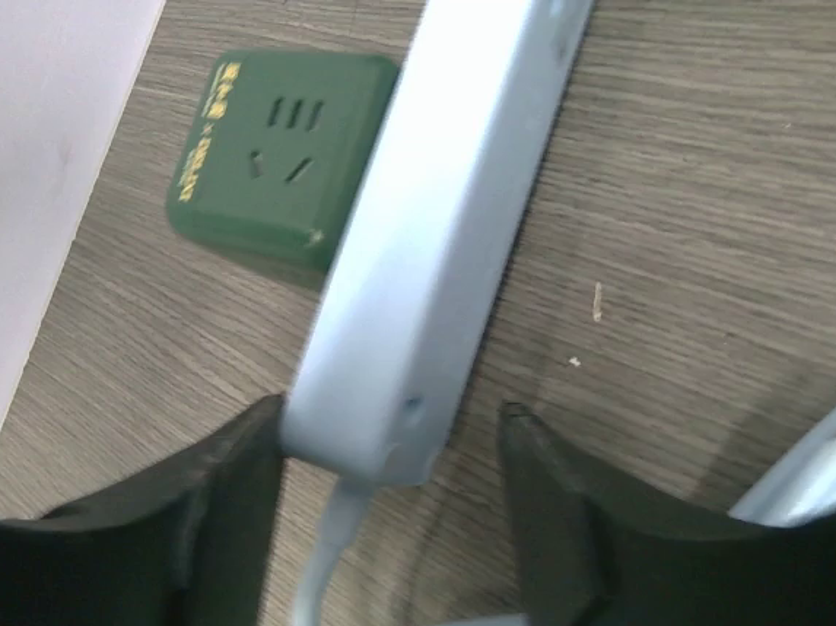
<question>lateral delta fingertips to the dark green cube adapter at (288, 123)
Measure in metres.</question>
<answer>0.026 left</answer>
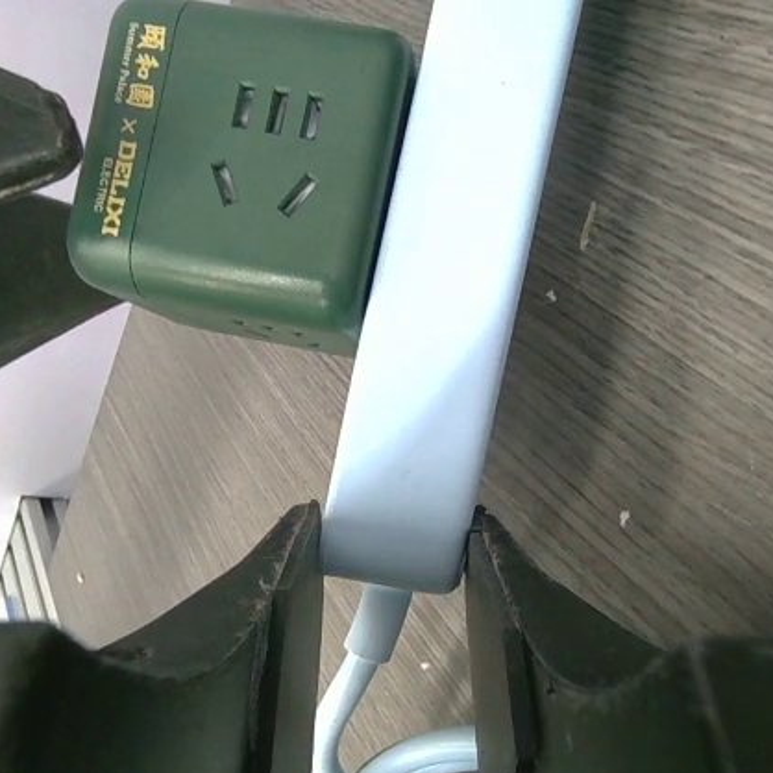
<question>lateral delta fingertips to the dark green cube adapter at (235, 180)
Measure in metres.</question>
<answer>0.029 left</answer>
